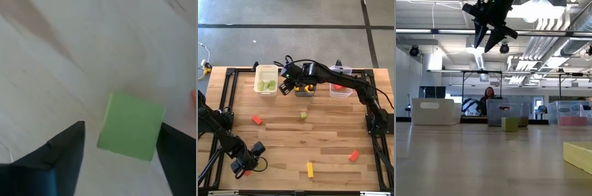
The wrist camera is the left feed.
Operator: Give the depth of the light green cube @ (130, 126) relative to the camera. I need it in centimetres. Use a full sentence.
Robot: The light green cube @ (130, 126) appears at a camera distance of 9.2 centimetres.
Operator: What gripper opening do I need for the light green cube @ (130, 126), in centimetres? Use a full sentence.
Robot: The width of the light green cube @ (130, 126) is 2.9 centimetres.
